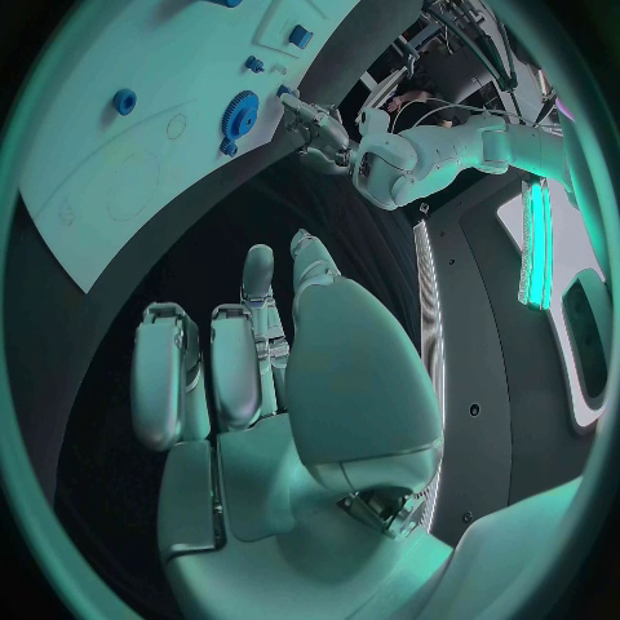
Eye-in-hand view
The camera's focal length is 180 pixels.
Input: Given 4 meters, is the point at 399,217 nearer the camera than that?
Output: Yes
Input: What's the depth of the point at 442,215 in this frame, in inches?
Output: 86.9 inches
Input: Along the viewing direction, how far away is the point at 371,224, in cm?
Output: 131.1 centimeters
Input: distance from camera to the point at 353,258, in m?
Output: 0.966 meters
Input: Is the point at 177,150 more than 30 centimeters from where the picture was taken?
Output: No
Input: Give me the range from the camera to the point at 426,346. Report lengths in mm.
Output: 1302 millimeters
